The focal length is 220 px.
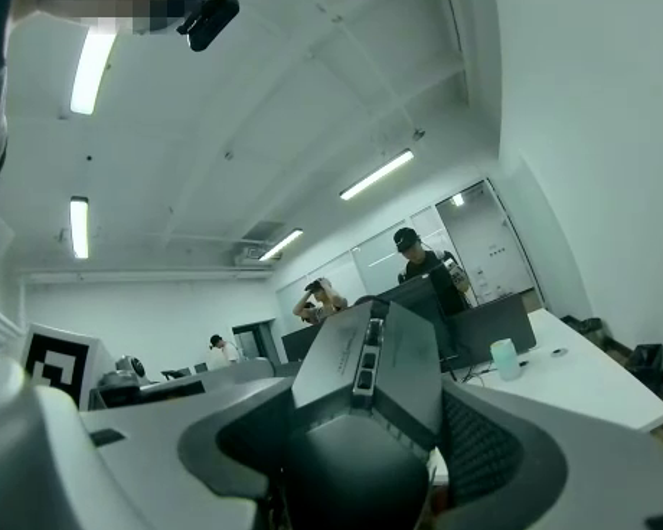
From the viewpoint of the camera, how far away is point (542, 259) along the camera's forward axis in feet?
6.863

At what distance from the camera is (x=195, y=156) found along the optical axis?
2375 millimetres

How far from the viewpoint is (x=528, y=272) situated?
7.569ft

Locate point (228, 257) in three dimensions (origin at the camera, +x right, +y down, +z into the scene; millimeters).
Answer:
(-2308, -187, 4801)

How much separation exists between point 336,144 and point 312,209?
1.683 metres

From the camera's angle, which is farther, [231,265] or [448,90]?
[231,265]

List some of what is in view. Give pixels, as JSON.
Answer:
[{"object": "dark mouse", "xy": [353, 467]}]

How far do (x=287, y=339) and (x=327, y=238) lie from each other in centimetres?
266.2

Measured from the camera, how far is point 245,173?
10.166 ft

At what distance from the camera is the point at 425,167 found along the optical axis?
3000mm

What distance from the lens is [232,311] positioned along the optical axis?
4593 millimetres

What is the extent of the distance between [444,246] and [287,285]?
11.125ft

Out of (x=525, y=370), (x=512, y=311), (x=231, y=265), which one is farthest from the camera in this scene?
(x=231, y=265)

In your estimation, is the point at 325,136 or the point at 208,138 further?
the point at 325,136

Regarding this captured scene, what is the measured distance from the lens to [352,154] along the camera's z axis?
3.339 meters

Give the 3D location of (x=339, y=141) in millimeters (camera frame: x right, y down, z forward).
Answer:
(65, -1673, 2774)

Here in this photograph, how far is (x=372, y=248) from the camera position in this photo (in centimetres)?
359.2

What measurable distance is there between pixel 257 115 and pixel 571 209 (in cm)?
327.4
